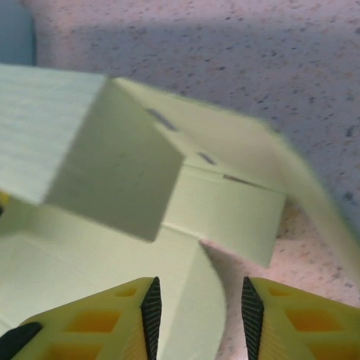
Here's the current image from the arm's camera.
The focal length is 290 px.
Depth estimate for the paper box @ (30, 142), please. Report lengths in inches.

3.2 inches

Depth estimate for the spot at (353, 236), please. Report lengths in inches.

5.1 inches

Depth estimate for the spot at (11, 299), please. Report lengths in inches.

9.0 inches

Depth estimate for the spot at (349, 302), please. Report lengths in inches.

5.1 inches

